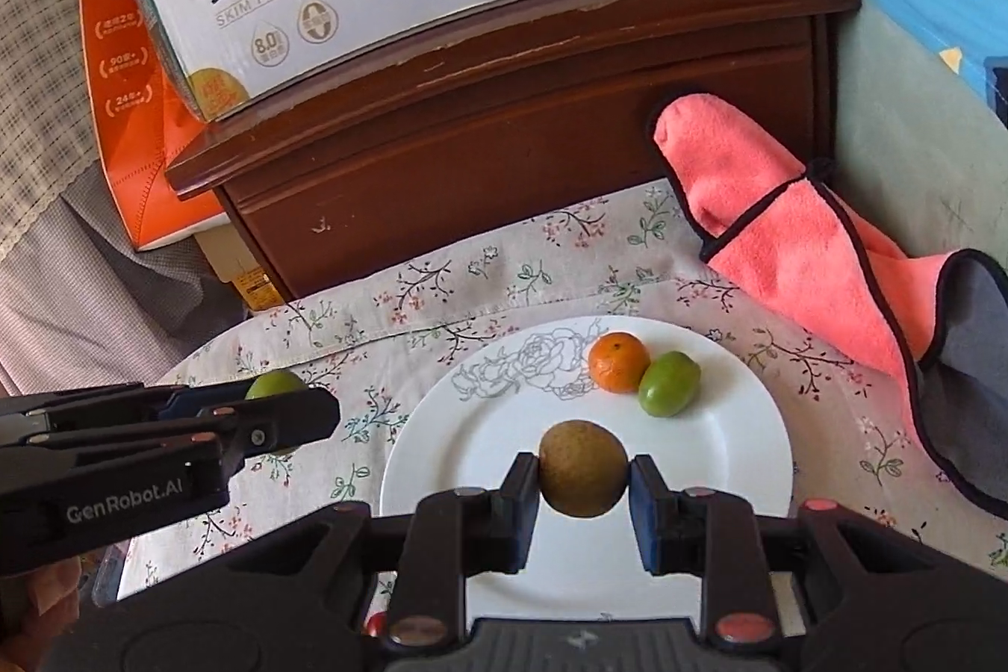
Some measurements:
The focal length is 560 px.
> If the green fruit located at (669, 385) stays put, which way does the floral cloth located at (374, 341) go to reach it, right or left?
right
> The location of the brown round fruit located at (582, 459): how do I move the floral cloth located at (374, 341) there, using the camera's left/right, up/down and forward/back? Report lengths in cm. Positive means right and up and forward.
15.2, -2.8, -25.2
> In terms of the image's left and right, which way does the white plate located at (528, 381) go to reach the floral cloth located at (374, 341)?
left
